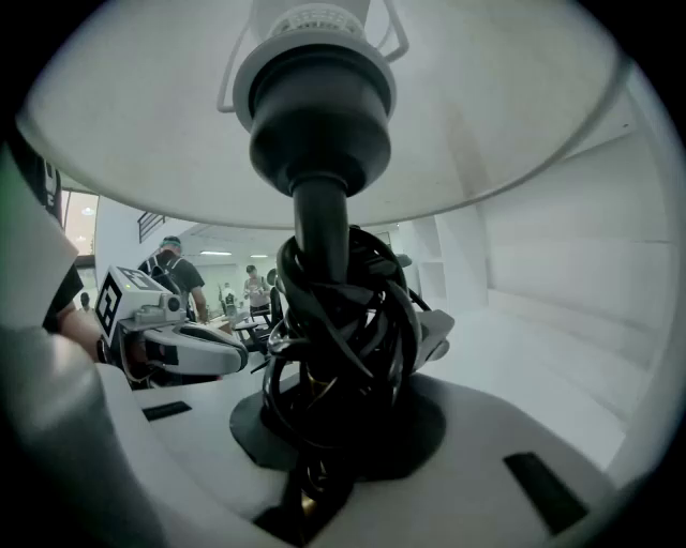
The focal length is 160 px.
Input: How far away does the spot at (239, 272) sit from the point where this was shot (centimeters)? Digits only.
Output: 351.1
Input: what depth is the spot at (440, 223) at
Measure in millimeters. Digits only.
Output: 605
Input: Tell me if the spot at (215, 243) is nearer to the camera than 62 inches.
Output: Nope.
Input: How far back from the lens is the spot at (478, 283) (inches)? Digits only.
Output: 24.2
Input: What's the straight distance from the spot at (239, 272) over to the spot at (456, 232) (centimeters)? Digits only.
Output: 417.2
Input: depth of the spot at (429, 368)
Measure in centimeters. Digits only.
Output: 38.4
